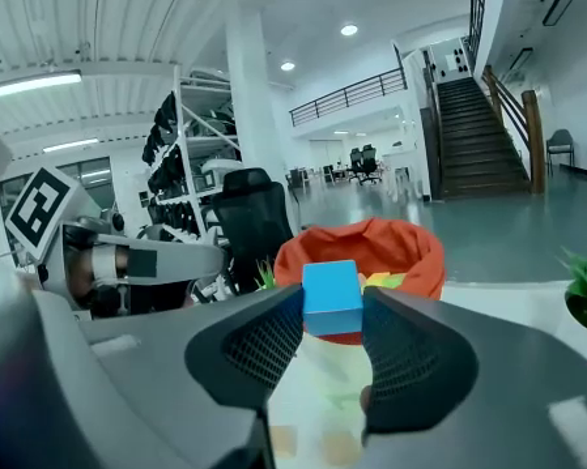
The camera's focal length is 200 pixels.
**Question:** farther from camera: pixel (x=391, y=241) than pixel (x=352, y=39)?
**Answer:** No.

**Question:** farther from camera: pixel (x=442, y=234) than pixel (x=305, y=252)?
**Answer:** Yes.

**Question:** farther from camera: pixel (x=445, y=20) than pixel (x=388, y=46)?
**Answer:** No.

